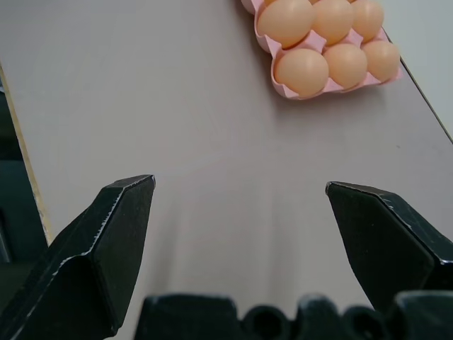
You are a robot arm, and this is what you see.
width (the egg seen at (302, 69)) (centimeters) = 4.0
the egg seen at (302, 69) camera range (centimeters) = 21.7
